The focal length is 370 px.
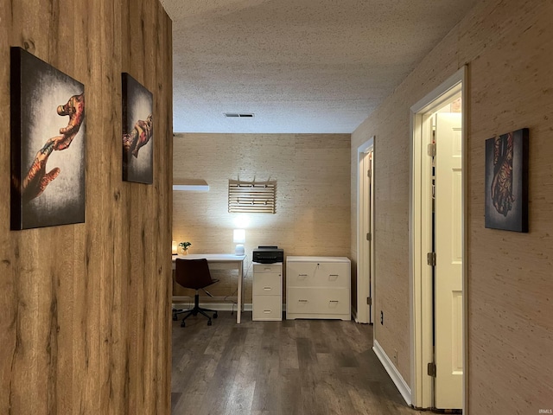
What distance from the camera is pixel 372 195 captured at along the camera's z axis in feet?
13.8

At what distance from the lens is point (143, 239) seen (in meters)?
1.65

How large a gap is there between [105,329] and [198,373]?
2.21 meters

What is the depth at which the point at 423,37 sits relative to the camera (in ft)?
7.09

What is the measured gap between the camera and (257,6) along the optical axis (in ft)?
5.95

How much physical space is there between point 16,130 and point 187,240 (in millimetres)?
4564

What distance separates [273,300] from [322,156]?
6.88 ft

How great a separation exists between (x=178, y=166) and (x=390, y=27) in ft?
12.7

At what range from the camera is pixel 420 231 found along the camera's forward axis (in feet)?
8.75

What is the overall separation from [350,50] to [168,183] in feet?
4.54

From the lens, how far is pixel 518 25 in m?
1.47

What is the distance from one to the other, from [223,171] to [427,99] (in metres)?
3.39

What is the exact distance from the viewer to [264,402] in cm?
278

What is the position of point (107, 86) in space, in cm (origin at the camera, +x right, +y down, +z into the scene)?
(-59, -43, 130)

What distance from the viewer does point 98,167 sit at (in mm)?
1238

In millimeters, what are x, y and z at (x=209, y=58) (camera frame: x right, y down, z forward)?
(-445, -990, 2473)

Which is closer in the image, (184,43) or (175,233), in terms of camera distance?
(184,43)

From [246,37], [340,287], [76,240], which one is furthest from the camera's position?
[340,287]

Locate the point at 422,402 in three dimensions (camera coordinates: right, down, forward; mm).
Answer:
(1045, 1391, 2656)

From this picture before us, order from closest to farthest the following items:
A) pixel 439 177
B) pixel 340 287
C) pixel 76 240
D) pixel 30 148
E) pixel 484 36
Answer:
pixel 30 148 < pixel 76 240 < pixel 484 36 < pixel 439 177 < pixel 340 287

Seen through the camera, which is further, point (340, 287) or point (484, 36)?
point (340, 287)

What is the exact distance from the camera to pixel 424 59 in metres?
2.46

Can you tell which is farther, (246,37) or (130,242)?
(246,37)
